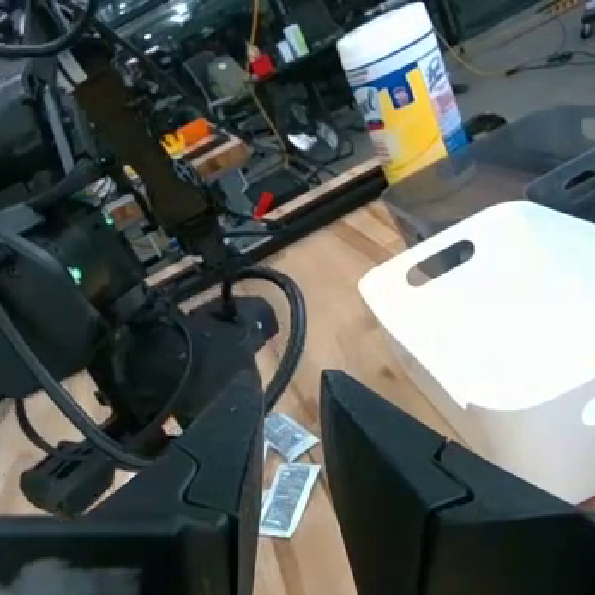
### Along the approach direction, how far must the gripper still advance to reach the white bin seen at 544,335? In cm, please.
The white bin seen at 544,335: 26.4 centimeters.

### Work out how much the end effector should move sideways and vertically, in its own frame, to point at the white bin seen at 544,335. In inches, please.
Go 7.7 inches right and 3.9 inches down.

